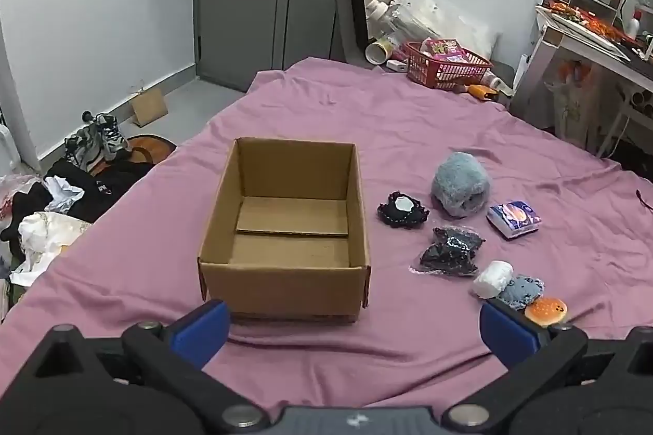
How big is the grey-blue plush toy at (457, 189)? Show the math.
Actual span ≈ 7.8 cm
Opposite edges: (442, 205), (482, 165)
Span in the image = √((482 − 442)² + (205 − 165)²) = 57 px
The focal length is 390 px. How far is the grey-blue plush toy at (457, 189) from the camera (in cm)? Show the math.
Depth = focal length × actual span / span in the image = 390 × 7.8 / 57 = 53.4 cm
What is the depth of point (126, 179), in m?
1.018
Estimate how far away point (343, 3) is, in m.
0.884
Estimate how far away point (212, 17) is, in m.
1.499
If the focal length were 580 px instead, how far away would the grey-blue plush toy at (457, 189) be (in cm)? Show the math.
Depth = focal length × actual span / span in the image = 580 × 7.8 / 57 = 79.4 cm
